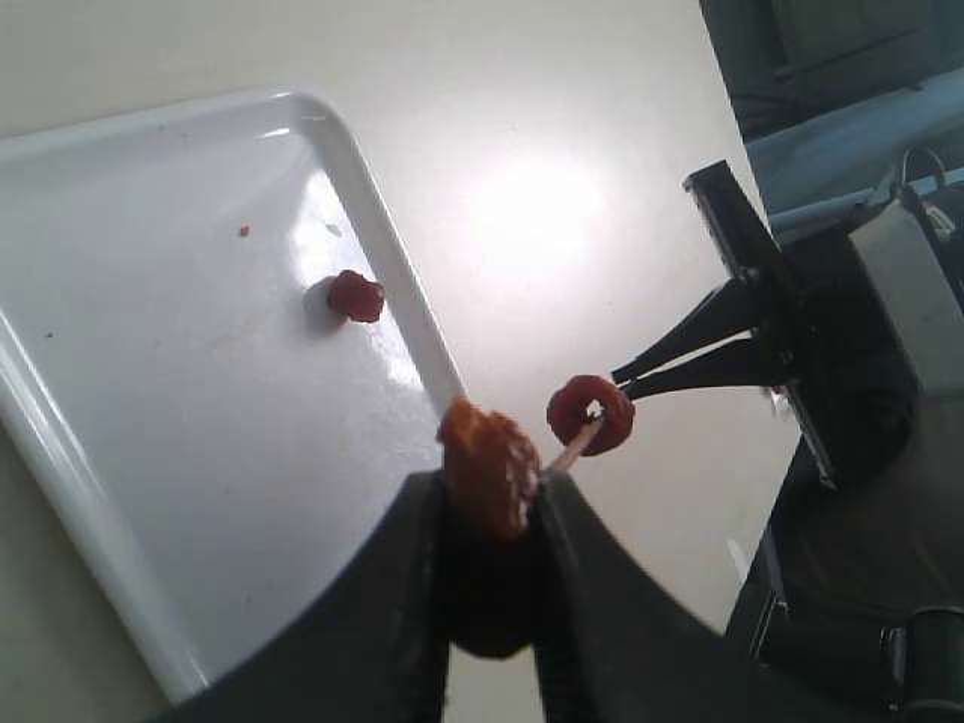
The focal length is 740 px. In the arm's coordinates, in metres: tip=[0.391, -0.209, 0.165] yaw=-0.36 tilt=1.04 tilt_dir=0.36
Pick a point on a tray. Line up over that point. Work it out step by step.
Tray: at (91, 496)
Spot straight below the gripper: (13, 521)
Gap right in the image ~ 0.021 m
Gap up in the image ~ 0.008 m
Image right, in the arm's axes = (cos(yaw), sin(yaw)) = (cos(-0.36), sin(-0.36)) = (0.936, -0.352)
Image up, in the arm's axes = (-sin(yaw), cos(yaw)) = (0.352, 0.936)
Move = gap right * image right + gap up * image up = 0.021 * (0.936, -0.352) + 0.008 * (0.352, 0.936) = (0.022, 0.000) m
New position = tip + move = (0.391, -0.209) + (0.022, 0.000) = (0.413, -0.209) m
Distance to move = sqrt(0.022**2 + 0.000**2) = 0.022 m
Lined up before the move (within 0.02 m)? 0.022 >= 0.02, so no
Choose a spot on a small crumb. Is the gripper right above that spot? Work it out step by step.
Small crumb: at (243, 229)
Spot straight below the gripper: (13, 521)
Gap right in the image ~ 0.071 m
Gap up in the image ~ 0.118 m
Image right, in the arm's axes = (cos(yaw), sin(yaw)) = (cos(-0.36), sin(-0.36)) = (0.936, -0.352)
Image up, in the arm's axes = (-sin(yaw), cos(yaw)) = (0.352, 0.936)
Move = gap right * image right + gap up * image up = 0.071 * (0.936, -0.352) + 0.118 * (0.352, 0.936) = (0.108, 0.085) m
New position = tip + move = (0.391, -0.209) + (0.108, 0.085) = (0.499, -0.124) m
Distance to move = sqrt(0.108**2 + 0.085**2) = 0.137 m
Lined up (within 0.02 m)? 0.137 >= 0.02, so no
